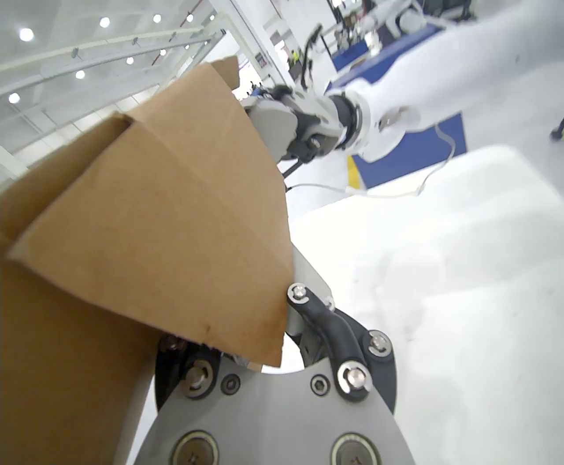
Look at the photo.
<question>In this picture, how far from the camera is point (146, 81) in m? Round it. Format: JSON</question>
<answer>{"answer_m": 5.5}</answer>
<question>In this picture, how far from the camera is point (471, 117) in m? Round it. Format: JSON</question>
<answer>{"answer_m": 1.5}</answer>
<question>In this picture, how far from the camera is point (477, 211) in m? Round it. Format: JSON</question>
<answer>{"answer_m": 0.4}</answer>
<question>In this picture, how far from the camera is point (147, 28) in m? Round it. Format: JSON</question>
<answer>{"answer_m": 4.4}</answer>
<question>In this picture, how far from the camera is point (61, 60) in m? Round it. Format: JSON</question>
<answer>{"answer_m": 3.1}</answer>
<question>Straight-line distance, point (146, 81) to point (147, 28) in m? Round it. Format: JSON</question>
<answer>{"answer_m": 1.3}</answer>
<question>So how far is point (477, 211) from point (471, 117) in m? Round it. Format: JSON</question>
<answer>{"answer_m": 1.8}</answer>
